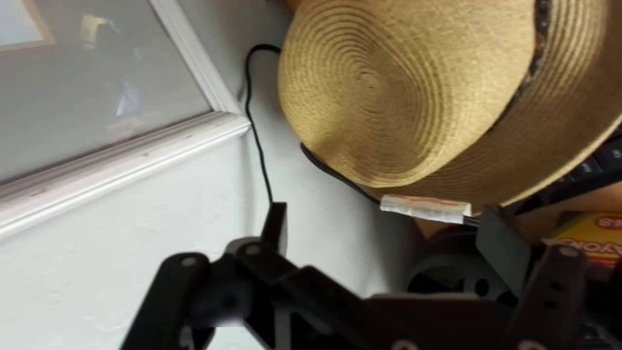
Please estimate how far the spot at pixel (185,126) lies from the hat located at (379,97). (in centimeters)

18.0 centimeters

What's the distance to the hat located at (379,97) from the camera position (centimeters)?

23.5 centimeters

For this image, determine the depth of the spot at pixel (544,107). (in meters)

0.246 meters

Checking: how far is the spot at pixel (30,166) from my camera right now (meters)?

0.250 meters

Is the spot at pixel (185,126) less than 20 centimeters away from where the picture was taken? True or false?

false

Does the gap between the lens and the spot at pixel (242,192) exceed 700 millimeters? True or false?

false

